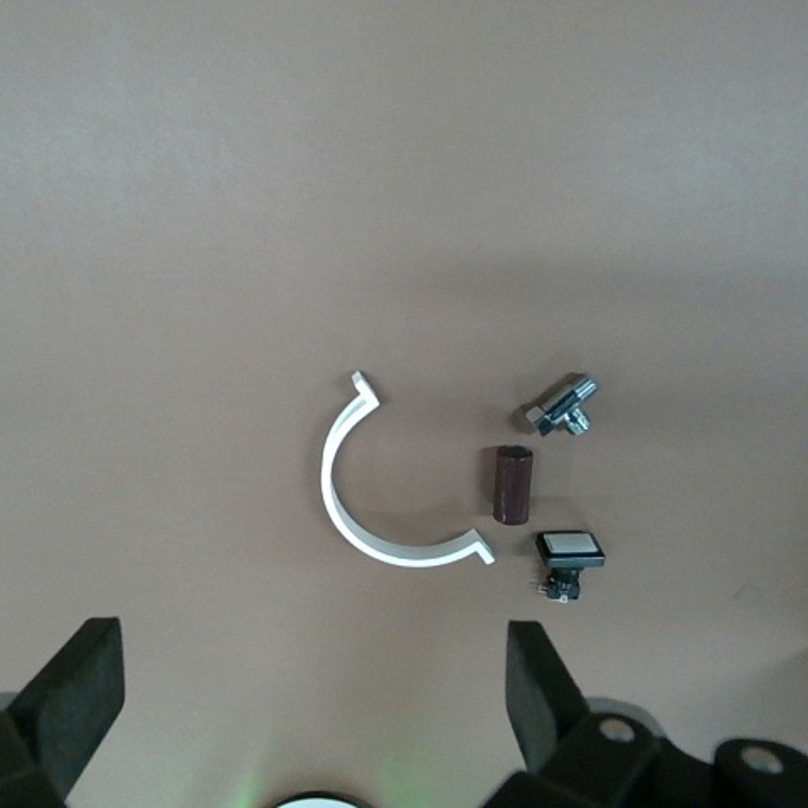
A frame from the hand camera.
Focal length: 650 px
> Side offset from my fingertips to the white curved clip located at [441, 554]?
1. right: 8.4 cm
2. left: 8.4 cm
1. right: 8.4 cm
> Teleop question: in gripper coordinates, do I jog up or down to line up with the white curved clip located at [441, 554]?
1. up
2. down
2. down
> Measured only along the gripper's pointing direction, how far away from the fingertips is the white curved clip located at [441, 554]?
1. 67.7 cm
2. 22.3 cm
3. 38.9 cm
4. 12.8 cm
3. 38.9 cm
